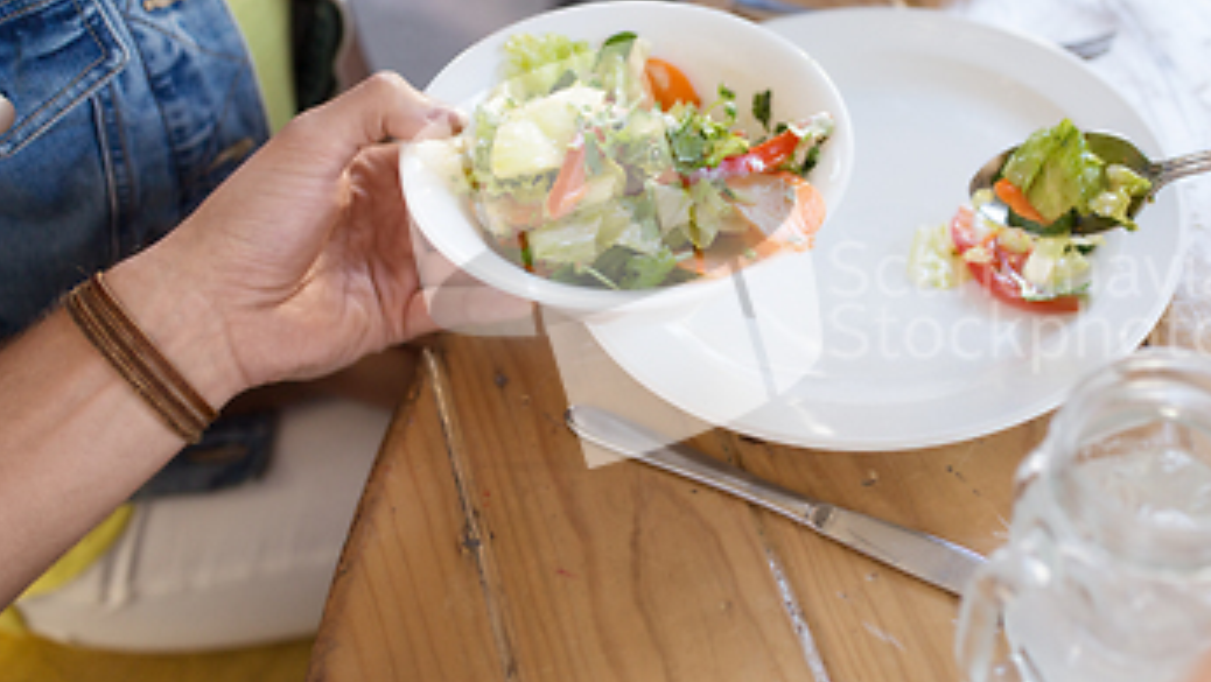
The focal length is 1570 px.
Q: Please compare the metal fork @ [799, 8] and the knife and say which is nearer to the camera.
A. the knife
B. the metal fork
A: A
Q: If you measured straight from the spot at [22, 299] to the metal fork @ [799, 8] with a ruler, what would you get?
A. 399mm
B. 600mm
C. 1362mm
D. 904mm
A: A
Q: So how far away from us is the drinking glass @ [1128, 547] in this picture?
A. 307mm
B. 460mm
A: B
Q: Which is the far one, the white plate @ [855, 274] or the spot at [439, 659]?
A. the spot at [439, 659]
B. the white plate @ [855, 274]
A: B
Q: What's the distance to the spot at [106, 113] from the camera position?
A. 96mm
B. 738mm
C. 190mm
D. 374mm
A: B
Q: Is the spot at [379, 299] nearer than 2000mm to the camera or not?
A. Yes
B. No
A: A
